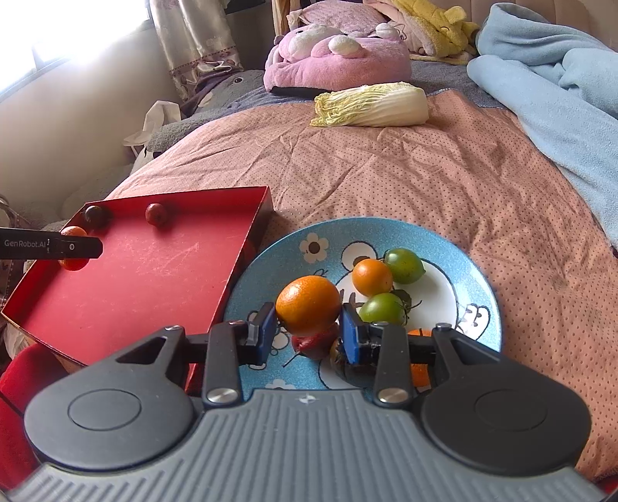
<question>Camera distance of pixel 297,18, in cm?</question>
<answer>102.0 centimeters</answer>
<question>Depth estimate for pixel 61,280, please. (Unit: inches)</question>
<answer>11.4 inches</answer>
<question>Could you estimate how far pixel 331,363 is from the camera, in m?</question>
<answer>0.192 meters</answer>
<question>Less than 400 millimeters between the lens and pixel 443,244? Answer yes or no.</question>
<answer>yes</answer>
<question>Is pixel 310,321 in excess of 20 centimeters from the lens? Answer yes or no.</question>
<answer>no</answer>
